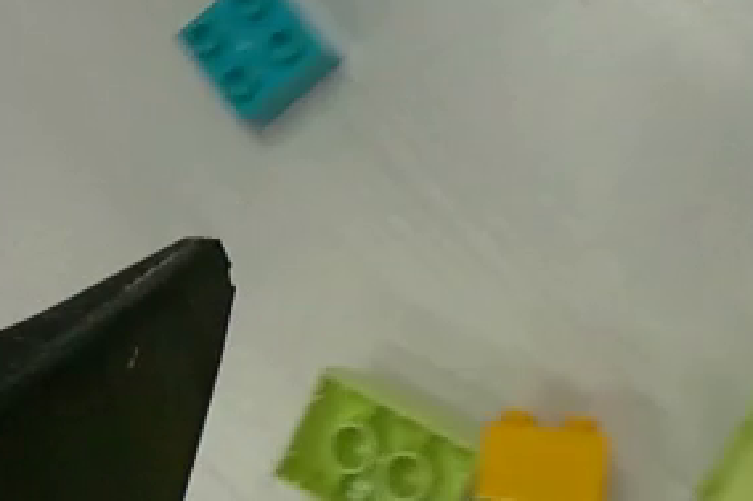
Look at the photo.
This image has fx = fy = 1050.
Input: Rotating the image by a full turn, which half holds the cyan-blue plastic brick at [253, 41], right or left?
Output: Left.
Input: After the wrist spins the camera 180 degrees about its viewing axis, where does the cyan-blue plastic brick at [253, 41] appear, right or left?
Output: Right.
